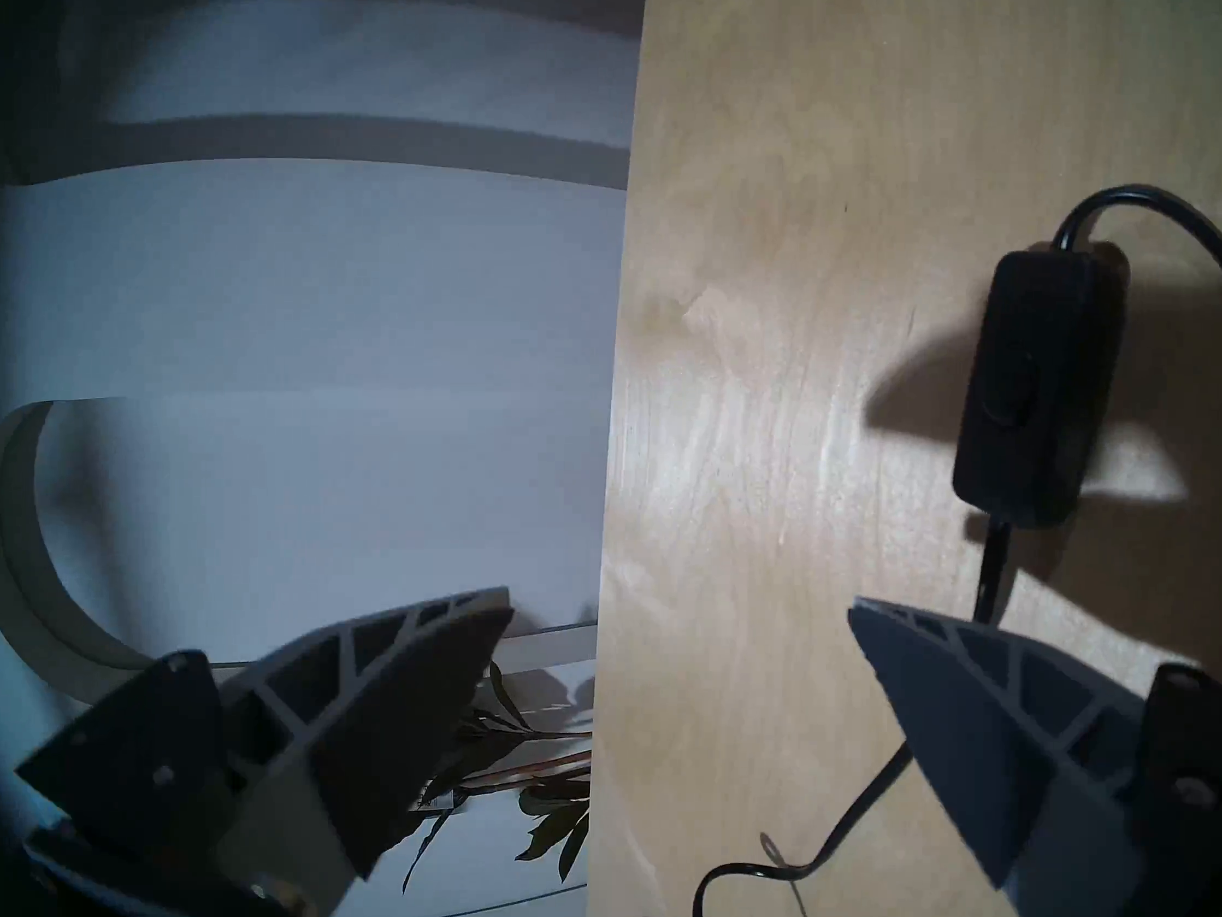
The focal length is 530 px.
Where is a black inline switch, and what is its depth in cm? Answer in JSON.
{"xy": [1052, 322], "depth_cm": 9.9}
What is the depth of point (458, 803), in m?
1.269
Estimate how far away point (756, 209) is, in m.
0.219
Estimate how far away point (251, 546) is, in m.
1.262
